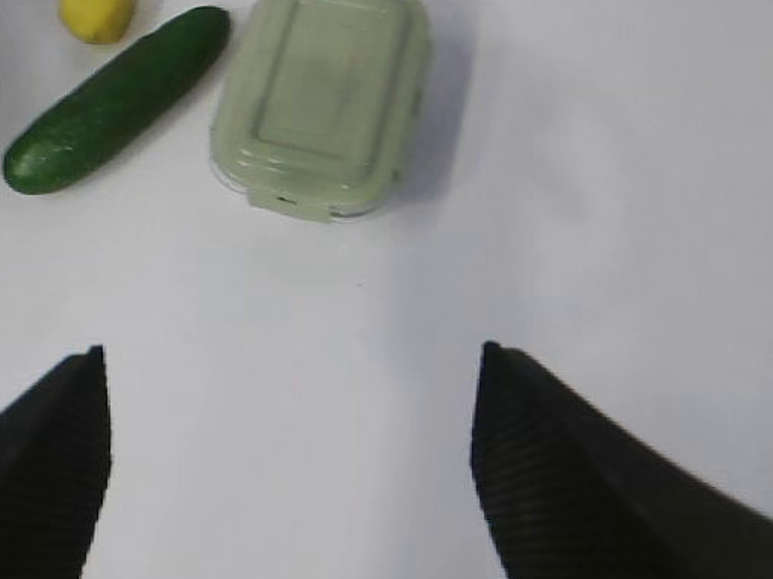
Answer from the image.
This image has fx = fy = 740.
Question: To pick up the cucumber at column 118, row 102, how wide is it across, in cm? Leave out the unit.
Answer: 4.3

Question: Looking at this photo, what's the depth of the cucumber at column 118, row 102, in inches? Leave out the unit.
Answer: 17.2

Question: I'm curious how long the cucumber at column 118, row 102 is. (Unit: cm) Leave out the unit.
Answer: 17.0

